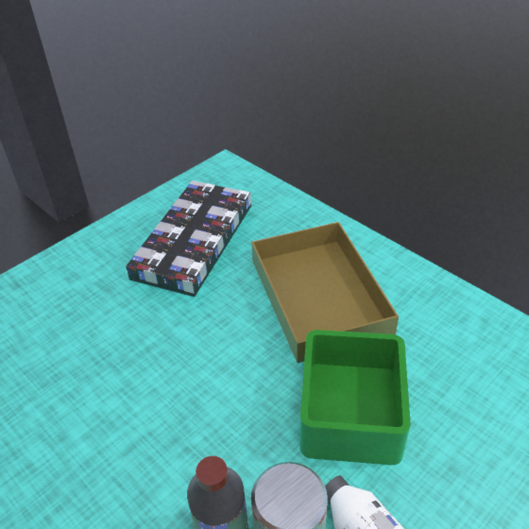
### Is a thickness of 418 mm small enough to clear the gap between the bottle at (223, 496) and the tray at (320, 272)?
No.

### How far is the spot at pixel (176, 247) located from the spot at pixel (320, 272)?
232 mm.

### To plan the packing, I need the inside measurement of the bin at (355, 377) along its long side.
127 mm.

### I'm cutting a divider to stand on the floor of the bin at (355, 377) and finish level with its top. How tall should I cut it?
62 mm.

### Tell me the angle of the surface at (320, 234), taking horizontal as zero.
90°.

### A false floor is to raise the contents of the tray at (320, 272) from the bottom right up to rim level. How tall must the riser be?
40 mm.

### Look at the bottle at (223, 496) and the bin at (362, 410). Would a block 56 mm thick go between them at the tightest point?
Yes.

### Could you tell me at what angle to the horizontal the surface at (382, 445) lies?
90°.

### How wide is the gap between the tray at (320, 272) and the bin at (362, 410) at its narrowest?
6 mm.

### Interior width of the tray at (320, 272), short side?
142 mm.

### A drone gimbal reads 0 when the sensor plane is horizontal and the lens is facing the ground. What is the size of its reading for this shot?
47°.

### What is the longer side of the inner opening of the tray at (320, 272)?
211 mm.

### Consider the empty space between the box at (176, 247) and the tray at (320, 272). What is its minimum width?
54 mm.

